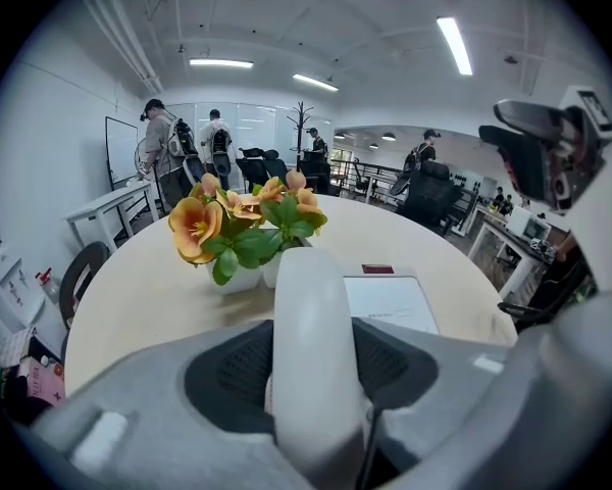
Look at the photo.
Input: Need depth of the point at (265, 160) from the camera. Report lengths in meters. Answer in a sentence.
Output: The point at (265, 160) appears at a camera distance of 1.641 m.
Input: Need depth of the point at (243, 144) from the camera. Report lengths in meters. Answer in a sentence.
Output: The point at (243, 144) appears at a camera distance of 3.555 m.
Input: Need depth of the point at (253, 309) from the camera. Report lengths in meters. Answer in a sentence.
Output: The point at (253, 309) appears at a camera distance of 0.209 m.
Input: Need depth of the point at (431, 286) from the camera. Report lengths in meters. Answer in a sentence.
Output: The point at (431, 286) appears at a camera distance of 0.268 m.
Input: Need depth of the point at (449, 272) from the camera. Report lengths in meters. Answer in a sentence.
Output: The point at (449, 272) appears at a camera distance of 0.305 m.
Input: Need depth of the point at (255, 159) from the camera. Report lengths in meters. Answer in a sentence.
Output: The point at (255, 159) appears at a camera distance of 1.771 m.
